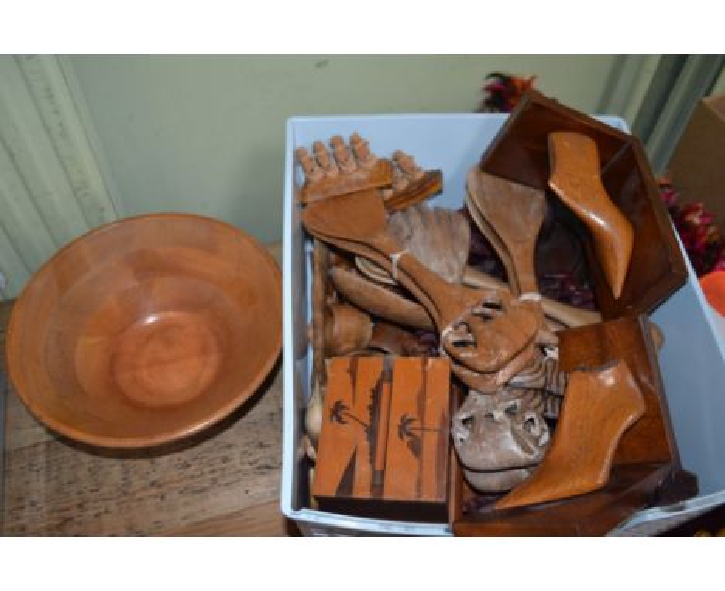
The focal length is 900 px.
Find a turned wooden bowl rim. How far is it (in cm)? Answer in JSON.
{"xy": [178, 429], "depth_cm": 85.7}
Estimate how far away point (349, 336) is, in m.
0.90
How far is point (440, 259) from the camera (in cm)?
87.9
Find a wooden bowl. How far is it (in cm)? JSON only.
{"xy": [146, 331], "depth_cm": 101.5}
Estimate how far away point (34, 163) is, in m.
1.03
